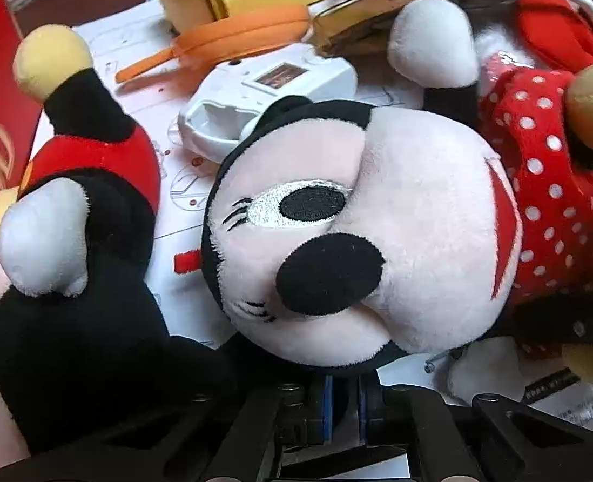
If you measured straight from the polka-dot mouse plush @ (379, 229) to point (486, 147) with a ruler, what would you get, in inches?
1.8 in
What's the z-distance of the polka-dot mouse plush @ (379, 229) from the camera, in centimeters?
10.0 cm
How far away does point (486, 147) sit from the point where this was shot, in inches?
4.4 in
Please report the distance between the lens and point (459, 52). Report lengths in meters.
0.124 m
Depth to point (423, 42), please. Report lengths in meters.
0.126 m
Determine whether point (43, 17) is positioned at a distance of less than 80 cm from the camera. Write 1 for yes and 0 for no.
1
